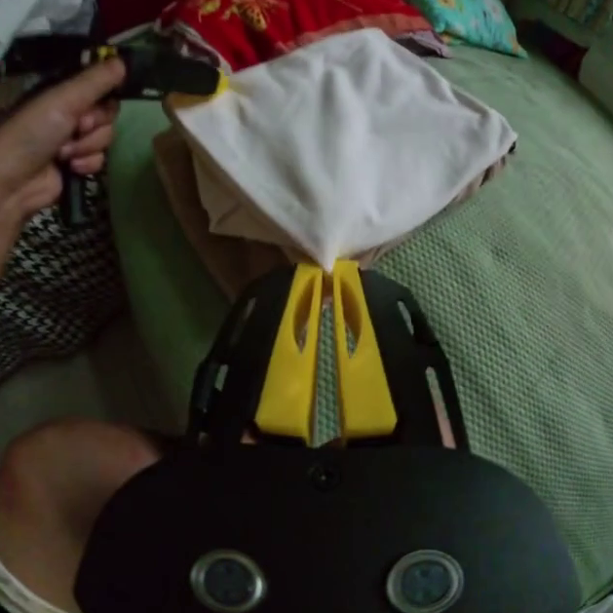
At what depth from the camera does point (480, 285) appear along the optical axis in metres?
0.238

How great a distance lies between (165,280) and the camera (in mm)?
269

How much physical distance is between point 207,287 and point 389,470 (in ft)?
0.791

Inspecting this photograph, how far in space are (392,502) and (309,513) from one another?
0.052 feet

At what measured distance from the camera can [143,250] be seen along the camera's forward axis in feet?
0.932

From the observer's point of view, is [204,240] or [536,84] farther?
[536,84]

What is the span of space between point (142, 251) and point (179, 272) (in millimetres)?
68

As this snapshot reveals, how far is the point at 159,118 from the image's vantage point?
12.66 inches

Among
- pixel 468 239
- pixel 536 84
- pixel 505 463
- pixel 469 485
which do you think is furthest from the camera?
pixel 536 84

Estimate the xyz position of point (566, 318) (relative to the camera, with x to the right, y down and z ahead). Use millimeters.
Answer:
(302, 25, 227)

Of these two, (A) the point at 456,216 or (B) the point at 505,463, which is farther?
(A) the point at 456,216

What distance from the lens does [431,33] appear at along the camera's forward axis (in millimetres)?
390

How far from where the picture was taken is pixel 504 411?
0.672 ft

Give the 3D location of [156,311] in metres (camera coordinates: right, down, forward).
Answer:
(-0.158, 0.008, 0.266)

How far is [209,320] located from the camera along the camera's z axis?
24.8cm

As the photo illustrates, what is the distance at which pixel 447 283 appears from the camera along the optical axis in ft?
0.790

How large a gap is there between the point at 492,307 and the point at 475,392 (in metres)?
0.087

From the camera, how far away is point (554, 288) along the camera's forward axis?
0.237m

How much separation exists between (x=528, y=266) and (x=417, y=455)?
0.313m

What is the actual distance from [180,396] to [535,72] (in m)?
1.295

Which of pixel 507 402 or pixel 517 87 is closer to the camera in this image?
pixel 507 402

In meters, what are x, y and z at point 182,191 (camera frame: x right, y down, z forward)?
(-0.126, -0.110, 0.240)

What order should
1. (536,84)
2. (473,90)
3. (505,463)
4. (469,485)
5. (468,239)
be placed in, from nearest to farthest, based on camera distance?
(469,485)
(505,463)
(468,239)
(473,90)
(536,84)
